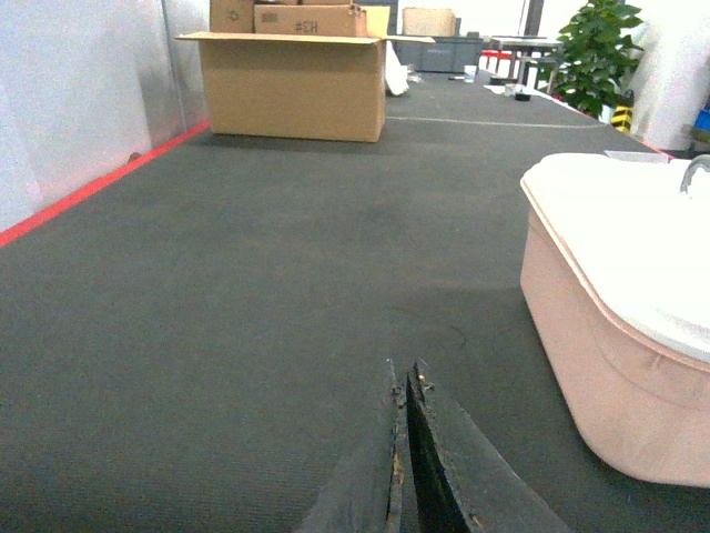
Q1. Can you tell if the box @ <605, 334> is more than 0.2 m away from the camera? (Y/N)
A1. Y

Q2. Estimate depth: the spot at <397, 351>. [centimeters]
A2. Roughly 44.8 cm from the viewpoint.

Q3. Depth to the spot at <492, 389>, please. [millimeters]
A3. 405 mm, roughly.

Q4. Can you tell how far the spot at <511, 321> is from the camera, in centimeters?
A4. Around 49.4 cm.

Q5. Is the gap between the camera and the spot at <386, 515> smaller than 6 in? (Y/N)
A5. Y

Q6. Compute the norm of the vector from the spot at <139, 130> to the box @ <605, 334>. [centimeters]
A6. Looks like 108.5 cm.

